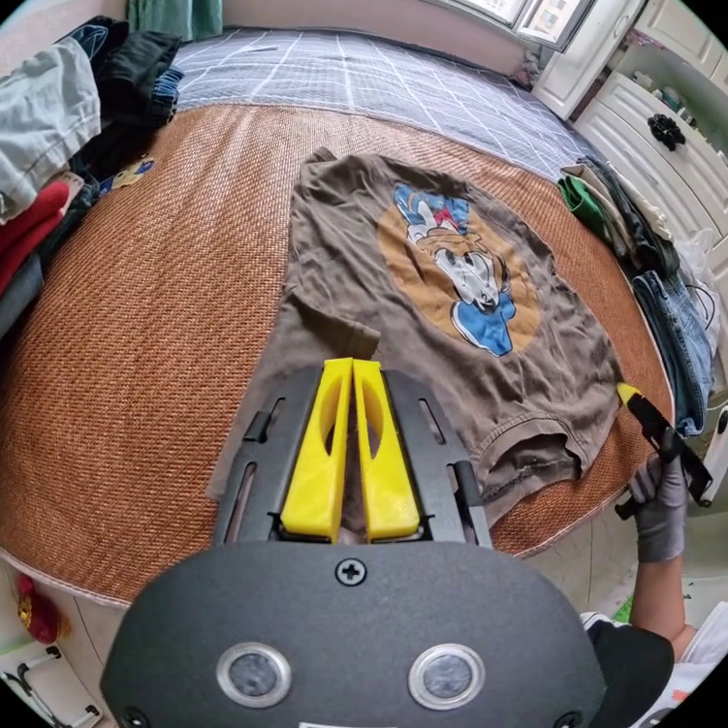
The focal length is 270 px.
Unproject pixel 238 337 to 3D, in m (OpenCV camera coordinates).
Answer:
(-0.310, -0.065, 0.634)

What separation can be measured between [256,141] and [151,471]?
135.7 centimetres

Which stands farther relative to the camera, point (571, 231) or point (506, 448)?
point (571, 231)

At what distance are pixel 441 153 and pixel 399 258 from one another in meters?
1.052

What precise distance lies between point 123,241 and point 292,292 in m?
0.618

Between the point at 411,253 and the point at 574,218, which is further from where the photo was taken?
the point at 574,218

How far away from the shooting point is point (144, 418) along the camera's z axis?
0.500 metres

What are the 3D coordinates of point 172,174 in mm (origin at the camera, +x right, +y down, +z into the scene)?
(-750, -746, 753)

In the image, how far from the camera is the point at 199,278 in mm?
657

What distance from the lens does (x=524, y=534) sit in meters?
0.671

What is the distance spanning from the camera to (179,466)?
1.624 ft

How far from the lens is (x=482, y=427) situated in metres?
0.704

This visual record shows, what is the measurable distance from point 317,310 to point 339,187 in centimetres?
59.9

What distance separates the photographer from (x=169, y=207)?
70.3 cm

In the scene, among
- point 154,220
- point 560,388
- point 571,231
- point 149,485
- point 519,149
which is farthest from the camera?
point 519,149

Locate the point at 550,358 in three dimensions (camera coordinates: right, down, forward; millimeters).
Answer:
(690, -21, 880)

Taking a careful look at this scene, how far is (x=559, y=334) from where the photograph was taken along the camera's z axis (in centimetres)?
95.5

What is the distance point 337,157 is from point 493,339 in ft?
3.352

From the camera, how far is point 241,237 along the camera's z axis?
0.742m

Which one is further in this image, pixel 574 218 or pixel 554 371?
pixel 574 218

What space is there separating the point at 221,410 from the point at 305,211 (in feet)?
2.270

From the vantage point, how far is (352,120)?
1205 millimetres

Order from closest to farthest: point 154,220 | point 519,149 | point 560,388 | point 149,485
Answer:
point 149,485
point 154,220
point 560,388
point 519,149
